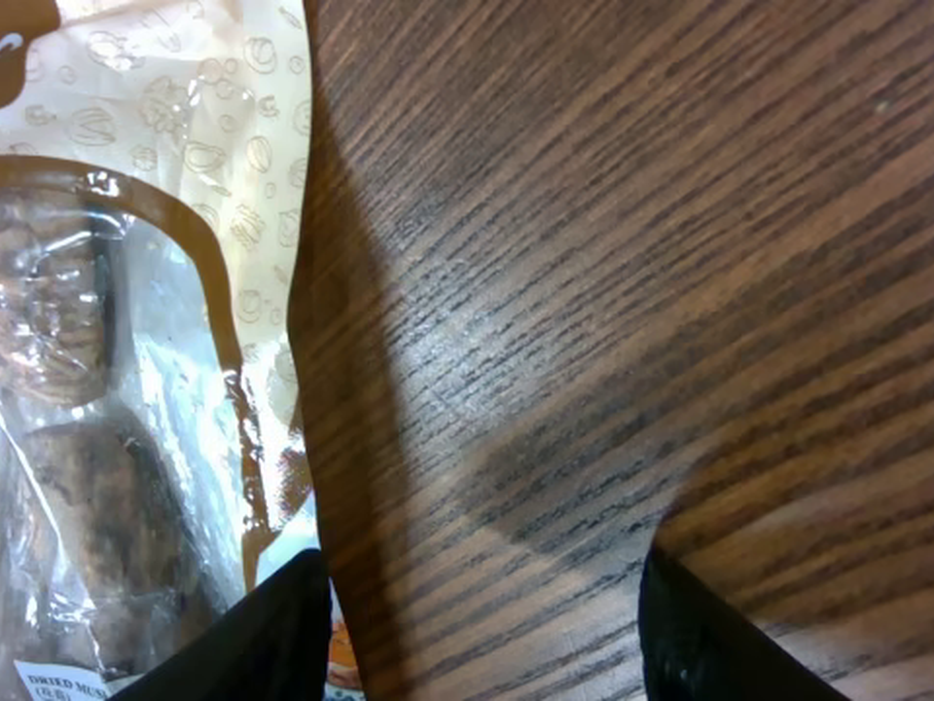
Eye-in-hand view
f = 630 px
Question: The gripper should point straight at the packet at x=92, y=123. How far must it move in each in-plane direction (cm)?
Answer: The offset is 6.3 cm to the left and 6.2 cm up.

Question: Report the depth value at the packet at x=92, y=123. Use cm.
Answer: I'd estimate 10.0 cm.

